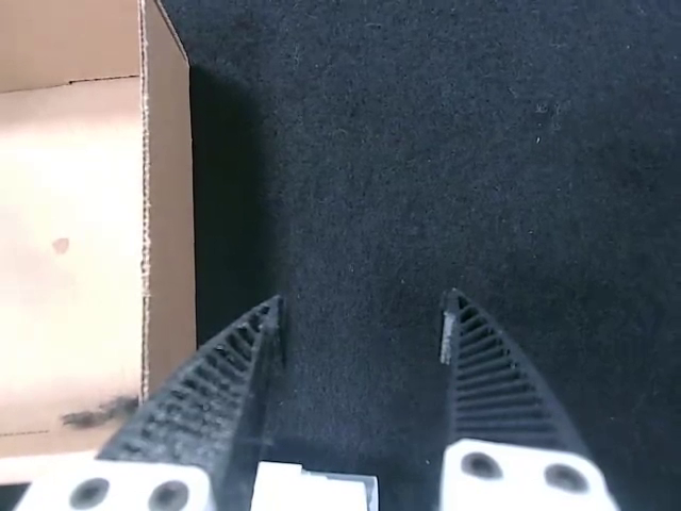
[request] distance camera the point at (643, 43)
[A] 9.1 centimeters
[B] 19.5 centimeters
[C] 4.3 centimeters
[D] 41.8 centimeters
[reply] [B] 19.5 centimeters
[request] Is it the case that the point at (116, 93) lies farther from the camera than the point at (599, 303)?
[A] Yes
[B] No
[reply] [A] Yes
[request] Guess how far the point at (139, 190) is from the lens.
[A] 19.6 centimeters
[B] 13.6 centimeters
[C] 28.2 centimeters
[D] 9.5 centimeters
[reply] [A] 19.6 centimeters
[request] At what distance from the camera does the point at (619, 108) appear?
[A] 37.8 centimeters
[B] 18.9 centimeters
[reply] [B] 18.9 centimeters
